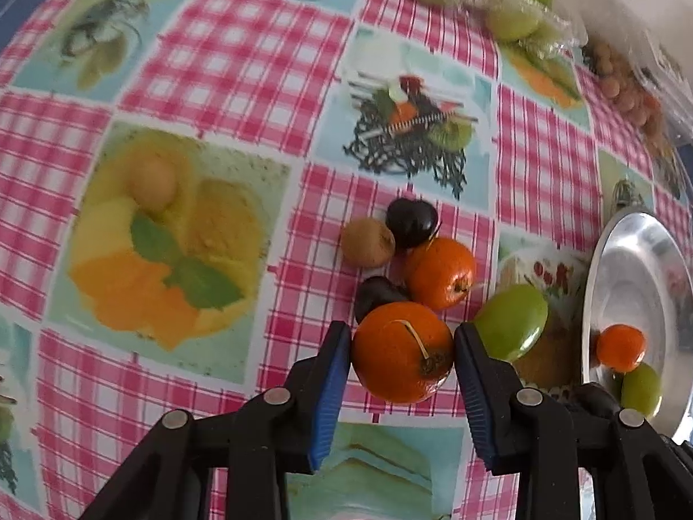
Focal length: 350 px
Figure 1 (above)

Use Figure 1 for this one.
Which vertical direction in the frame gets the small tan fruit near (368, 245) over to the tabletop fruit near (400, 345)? Down.
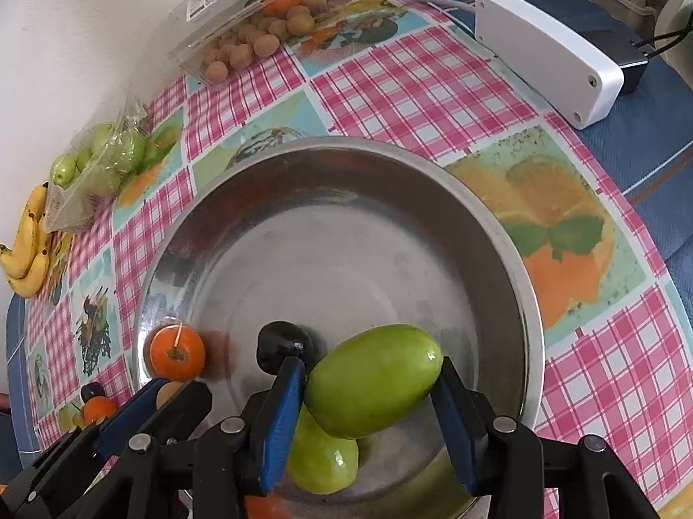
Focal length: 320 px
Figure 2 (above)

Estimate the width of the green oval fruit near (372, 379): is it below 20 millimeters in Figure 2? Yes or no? No.
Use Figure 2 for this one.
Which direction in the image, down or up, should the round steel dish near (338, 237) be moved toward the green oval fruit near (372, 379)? Down.
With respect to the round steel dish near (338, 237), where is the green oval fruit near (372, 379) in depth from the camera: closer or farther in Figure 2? Closer.
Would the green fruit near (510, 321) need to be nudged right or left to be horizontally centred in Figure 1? Left.
